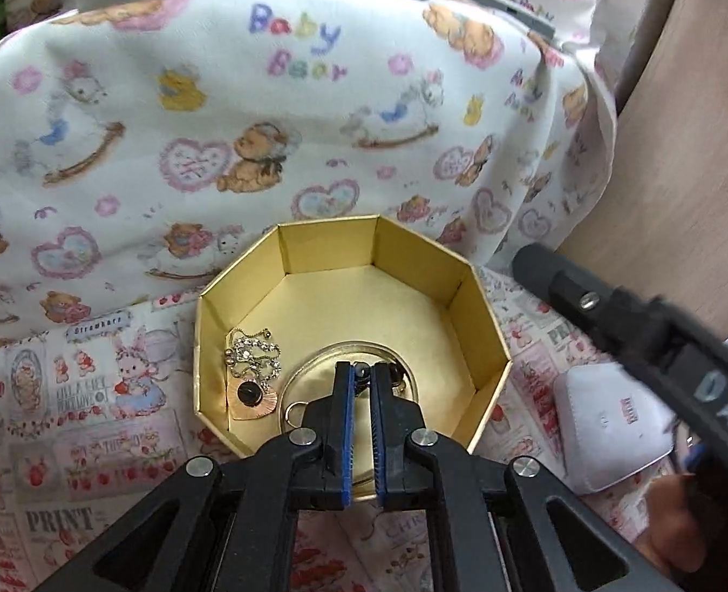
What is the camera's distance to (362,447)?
0.451 ft

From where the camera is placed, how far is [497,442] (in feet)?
0.492

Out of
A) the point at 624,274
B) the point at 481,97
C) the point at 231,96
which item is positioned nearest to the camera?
the point at 231,96

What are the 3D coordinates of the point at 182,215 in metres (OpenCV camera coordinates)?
(-0.078, -0.034, 0.123)

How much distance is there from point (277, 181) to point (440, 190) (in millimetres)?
98

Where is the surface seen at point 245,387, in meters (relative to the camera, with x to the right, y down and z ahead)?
(-0.051, 0.040, 0.134)

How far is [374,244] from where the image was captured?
0.171 metres

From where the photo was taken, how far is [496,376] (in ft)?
0.406

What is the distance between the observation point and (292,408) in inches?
5.39

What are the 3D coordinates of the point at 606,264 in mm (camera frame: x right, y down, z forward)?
(208, -25, 228)

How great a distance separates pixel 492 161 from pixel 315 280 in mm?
133

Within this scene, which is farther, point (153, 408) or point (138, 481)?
point (153, 408)

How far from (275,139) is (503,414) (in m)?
0.172

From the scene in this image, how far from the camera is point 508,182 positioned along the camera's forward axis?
18.6 cm

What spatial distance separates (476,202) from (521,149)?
57mm

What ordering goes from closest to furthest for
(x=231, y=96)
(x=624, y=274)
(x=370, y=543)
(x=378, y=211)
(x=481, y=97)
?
(x=231, y=96) → (x=370, y=543) → (x=481, y=97) → (x=378, y=211) → (x=624, y=274)

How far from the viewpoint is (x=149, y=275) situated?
5.47 inches

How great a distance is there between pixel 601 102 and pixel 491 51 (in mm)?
107

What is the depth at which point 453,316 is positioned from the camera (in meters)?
0.165

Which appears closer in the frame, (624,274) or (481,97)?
(481,97)

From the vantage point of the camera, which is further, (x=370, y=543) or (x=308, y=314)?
(x=308, y=314)

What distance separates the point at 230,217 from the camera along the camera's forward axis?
0.457 ft

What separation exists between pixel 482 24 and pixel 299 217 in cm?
13.0
